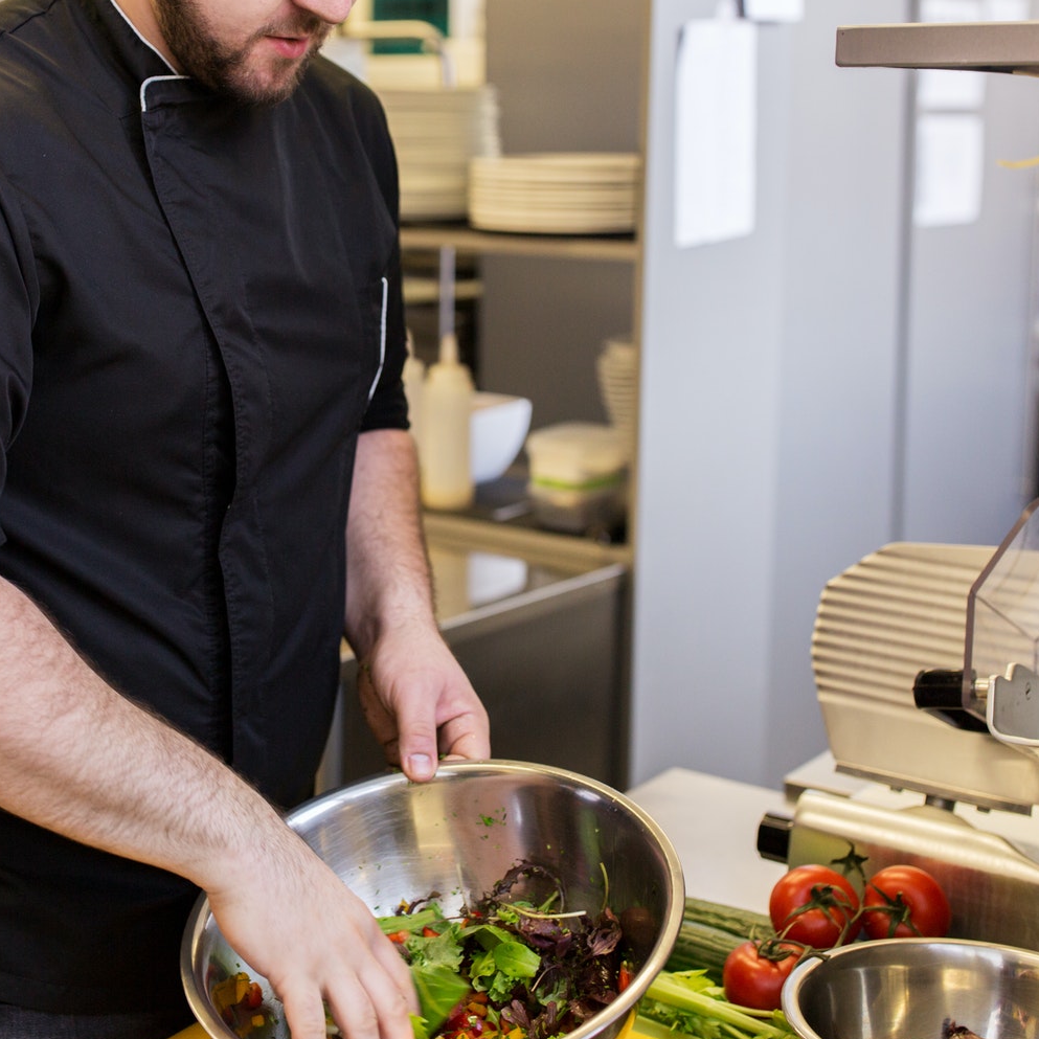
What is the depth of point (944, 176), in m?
3.871
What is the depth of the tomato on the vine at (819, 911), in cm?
139.2
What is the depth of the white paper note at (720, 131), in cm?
245.5
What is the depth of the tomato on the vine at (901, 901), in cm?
139.2
